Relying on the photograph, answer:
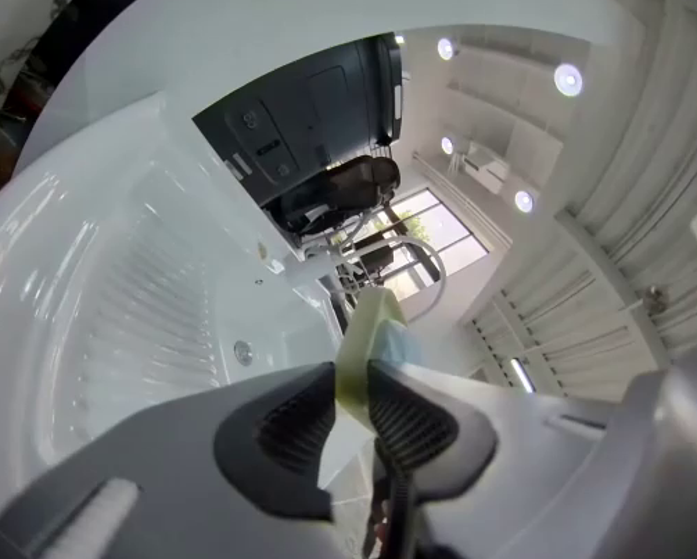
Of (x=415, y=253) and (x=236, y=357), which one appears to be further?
(x=415, y=253)

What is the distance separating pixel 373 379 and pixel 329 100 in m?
0.74

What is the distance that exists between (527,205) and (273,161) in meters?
6.00

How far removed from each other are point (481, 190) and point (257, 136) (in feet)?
22.71

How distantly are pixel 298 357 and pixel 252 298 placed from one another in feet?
0.82

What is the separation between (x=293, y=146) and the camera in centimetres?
62.2

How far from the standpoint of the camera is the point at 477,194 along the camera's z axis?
5.41 meters

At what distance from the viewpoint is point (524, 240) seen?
6.992 ft

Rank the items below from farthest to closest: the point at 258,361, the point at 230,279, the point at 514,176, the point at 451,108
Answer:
the point at 451,108 → the point at 514,176 → the point at 258,361 → the point at 230,279

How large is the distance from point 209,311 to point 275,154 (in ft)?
1.82

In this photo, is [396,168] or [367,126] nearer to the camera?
[367,126]

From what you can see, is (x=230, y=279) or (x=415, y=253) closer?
(x=230, y=279)

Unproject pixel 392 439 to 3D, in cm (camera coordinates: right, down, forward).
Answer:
(2.3, 8.3, 9.4)

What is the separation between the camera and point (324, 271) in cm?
48.7

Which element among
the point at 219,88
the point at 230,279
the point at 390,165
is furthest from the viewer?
the point at 390,165

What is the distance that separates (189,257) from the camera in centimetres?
27.6

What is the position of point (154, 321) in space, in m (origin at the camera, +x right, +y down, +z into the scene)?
(-0.277, 0.065, 0.234)

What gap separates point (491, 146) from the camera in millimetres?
4615

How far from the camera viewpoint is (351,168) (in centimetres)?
112.3

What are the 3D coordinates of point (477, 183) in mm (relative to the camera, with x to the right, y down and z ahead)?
(4044, -2929, 5546)

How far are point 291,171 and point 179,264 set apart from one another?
23.74 inches

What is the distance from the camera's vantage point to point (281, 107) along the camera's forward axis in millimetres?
481

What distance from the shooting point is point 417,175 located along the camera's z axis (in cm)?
670.3
